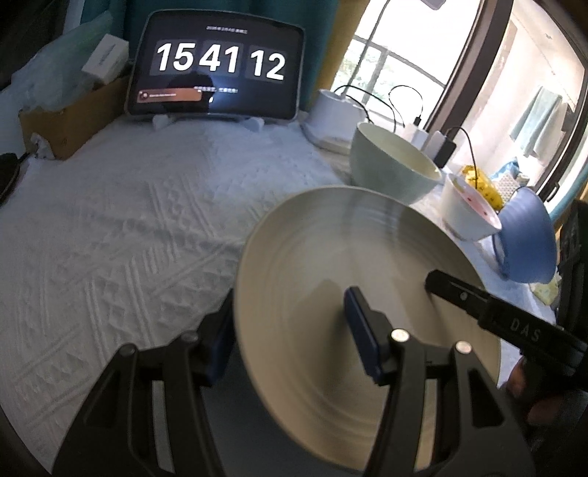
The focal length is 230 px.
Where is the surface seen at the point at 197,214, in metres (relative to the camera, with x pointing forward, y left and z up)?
(0.161, 0.072, 0.017)

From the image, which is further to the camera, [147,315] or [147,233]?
[147,233]

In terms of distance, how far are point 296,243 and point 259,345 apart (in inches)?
2.68

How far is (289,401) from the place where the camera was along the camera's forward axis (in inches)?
2.97

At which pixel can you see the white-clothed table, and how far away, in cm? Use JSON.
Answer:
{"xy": [128, 228], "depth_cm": 13.3}

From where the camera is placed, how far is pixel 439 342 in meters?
0.128

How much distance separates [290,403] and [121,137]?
11.92 inches

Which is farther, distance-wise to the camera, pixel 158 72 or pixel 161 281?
pixel 158 72

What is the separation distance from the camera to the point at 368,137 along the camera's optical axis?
258mm

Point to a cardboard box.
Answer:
(70, 113)

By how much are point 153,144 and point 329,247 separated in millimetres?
218

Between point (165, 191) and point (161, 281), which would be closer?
point (161, 281)

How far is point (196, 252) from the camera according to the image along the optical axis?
141 millimetres

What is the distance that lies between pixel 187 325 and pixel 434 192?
41.0 centimetres

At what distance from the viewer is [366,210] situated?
0.179 metres

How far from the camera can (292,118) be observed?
30.3 cm

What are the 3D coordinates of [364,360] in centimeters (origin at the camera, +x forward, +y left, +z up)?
(8.0, -3.0, -5.2)

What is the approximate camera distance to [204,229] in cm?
15.4

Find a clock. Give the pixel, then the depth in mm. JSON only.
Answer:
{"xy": [217, 69], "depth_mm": 230}

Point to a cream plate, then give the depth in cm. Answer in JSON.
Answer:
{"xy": [349, 257], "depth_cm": 15.7}

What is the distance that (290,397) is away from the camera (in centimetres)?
7.8
